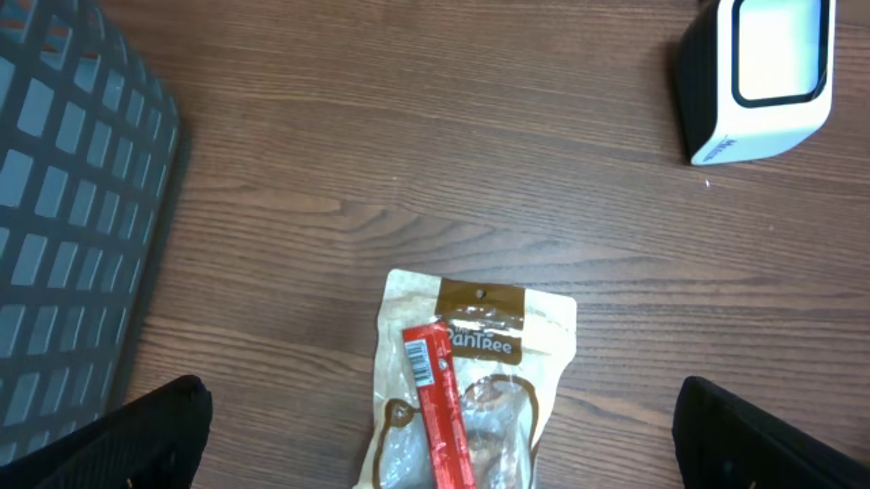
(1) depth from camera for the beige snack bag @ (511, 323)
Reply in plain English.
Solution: It's 34.6cm away.
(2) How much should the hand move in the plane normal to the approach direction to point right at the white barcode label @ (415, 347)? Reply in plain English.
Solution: The gripper should go 1.5cm to the left and 13.9cm down.
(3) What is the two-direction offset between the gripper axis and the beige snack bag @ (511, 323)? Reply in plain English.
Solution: The in-plane displacement from the gripper axis to the beige snack bag @ (511, 323) amounts to 5.9cm to the right and 13.5cm down.
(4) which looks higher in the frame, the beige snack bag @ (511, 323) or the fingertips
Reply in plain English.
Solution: The beige snack bag @ (511, 323) is higher in the frame.
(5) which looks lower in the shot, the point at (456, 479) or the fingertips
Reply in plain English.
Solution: In the shot, the point at (456, 479) appears lower than the fingertips.
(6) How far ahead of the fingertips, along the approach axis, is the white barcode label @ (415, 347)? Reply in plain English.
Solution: It's 19.0cm.
